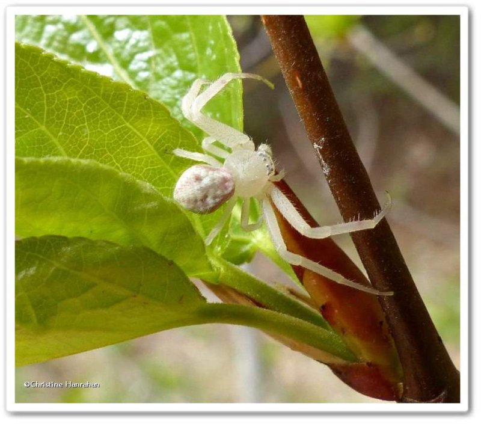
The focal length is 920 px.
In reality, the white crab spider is 0.011m wide.
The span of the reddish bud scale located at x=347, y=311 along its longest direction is 0.014m.
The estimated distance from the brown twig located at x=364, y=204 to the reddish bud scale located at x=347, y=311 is 0.007m.
